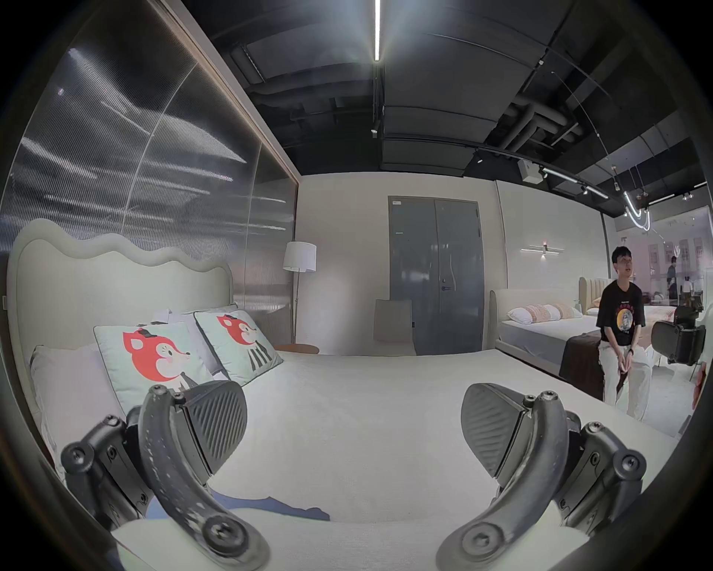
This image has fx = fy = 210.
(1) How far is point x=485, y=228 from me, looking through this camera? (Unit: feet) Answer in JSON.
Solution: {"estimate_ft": 9.2}
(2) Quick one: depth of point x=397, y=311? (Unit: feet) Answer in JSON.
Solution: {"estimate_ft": 6.7}
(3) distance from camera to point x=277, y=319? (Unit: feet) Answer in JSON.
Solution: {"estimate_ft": 7.8}
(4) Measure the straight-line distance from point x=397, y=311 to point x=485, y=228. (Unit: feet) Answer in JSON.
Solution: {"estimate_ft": 6.9}
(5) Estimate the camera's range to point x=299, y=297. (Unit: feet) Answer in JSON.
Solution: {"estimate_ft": 9.7}
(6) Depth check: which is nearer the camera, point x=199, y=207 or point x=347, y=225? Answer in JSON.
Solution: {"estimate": "point x=199, y=207"}
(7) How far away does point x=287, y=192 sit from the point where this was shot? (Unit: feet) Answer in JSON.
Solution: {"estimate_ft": 8.7}
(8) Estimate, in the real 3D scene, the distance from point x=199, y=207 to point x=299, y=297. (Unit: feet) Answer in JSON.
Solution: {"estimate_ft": 6.5}
